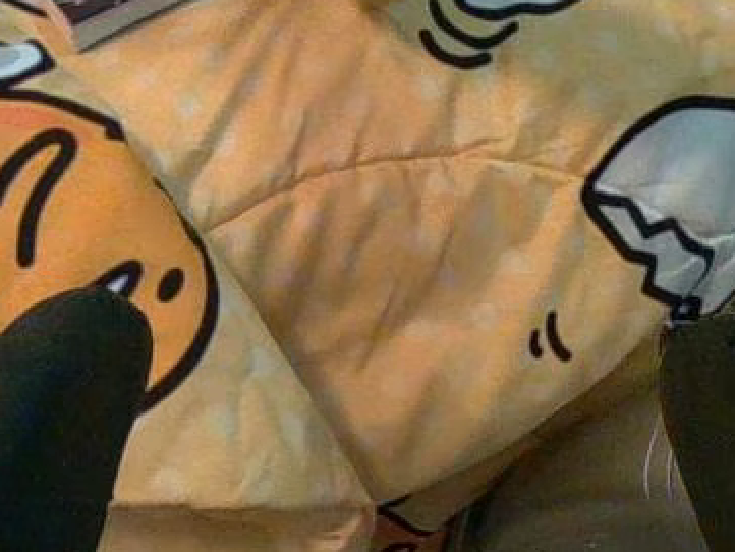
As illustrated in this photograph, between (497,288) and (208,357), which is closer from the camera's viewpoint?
(208,357)

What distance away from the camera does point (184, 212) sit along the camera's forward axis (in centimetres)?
32.5

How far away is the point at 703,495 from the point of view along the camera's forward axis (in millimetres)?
92

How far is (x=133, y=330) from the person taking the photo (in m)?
0.097

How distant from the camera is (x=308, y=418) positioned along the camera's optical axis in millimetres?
315

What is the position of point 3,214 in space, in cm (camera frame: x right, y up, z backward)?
(-12.3, 2.0, -27.3)

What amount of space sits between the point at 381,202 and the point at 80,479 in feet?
0.918

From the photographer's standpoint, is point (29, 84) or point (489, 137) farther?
point (489, 137)

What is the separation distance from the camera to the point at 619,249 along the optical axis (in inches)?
15.05

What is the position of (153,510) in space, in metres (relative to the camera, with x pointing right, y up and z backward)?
(-0.074, -0.081, -0.282)

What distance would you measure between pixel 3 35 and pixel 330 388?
0.200 meters

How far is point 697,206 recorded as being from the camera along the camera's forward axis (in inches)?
15.35

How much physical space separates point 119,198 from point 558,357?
0.691ft

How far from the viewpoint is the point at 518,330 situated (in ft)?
1.236

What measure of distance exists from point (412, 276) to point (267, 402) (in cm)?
9.4

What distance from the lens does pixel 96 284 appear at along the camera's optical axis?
27.6cm

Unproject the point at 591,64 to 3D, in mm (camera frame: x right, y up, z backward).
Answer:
(101, 96, -378)

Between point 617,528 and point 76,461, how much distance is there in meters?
0.367

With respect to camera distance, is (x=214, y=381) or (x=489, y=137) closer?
(x=214, y=381)

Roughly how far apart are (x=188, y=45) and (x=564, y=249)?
18.9 cm

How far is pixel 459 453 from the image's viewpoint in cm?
38.6
